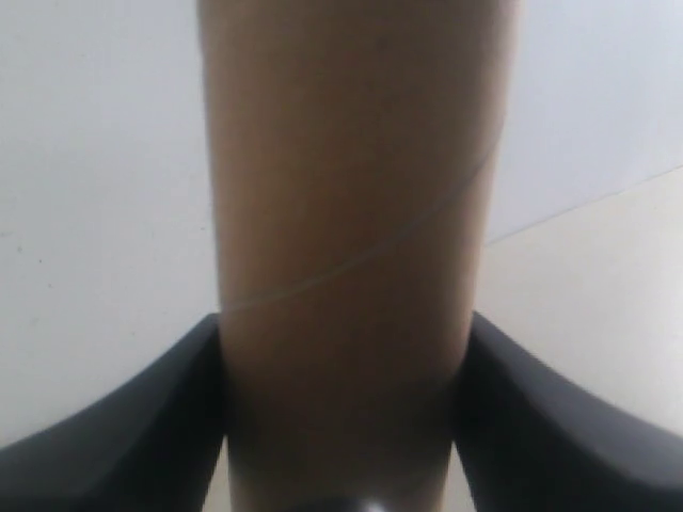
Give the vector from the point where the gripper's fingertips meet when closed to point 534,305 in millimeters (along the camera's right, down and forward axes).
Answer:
(191, 41, 404)

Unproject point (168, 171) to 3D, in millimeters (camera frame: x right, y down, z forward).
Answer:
(-107, -38, 328)

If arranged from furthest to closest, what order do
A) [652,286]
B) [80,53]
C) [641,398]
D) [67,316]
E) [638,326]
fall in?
[652,286] > [638,326] > [641,398] > [67,316] > [80,53]

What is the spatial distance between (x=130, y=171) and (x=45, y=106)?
0.186ft

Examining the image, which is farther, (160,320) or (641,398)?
(641,398)

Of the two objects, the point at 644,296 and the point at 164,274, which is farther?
the point at 644,296

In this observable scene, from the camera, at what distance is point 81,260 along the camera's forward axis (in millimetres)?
314

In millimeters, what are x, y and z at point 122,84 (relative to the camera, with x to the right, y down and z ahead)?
(-120, -81, 292)

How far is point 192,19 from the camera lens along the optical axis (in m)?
0.303

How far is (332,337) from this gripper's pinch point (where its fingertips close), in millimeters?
32

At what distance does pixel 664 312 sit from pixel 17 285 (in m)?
0.551

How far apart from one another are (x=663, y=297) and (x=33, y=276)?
568 millimetres

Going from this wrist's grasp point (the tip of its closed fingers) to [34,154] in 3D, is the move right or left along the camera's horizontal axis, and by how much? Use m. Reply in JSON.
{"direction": "left", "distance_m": 0.161}

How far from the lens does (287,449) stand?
63mm

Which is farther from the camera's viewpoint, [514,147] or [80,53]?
[514,147]

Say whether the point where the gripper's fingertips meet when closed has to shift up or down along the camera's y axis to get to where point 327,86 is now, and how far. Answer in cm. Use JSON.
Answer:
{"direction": "up", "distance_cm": 5.4}

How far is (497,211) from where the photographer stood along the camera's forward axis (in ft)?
1.985

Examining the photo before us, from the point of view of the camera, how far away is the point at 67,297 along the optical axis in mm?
317

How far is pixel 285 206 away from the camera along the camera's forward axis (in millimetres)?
85

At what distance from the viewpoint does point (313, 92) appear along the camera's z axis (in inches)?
3.12

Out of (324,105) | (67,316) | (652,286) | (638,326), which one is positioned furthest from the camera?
(652,286)

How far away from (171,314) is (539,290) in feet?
1.223

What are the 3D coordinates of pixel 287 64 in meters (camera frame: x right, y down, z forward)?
(-0.008, -0.025, 0.079)

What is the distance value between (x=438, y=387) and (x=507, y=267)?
0.521 meters

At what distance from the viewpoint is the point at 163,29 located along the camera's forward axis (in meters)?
0.295

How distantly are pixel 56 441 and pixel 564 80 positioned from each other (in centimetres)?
60.9

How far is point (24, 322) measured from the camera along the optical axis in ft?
1.003
